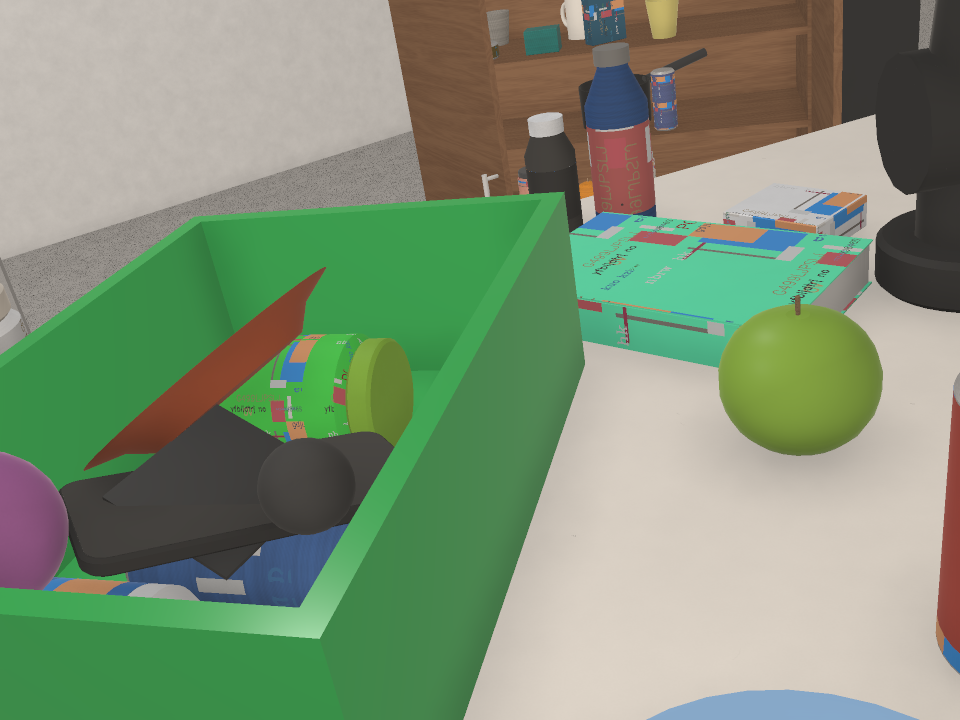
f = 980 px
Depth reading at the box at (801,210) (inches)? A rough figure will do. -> 30 inches
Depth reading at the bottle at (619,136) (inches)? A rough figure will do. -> 32 inches
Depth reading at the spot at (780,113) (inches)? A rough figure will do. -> 88 inches
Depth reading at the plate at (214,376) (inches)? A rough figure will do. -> 17 inches
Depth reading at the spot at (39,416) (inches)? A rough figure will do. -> 20 inches
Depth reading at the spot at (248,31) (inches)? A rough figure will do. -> 152 inches
